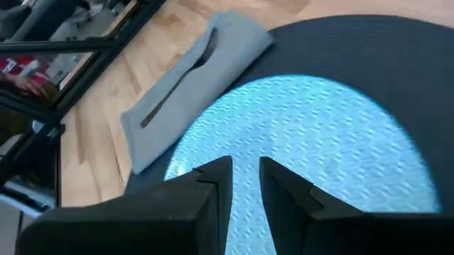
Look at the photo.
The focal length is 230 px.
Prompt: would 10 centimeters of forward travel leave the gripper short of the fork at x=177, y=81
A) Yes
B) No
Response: A

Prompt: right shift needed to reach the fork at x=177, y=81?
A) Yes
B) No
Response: B

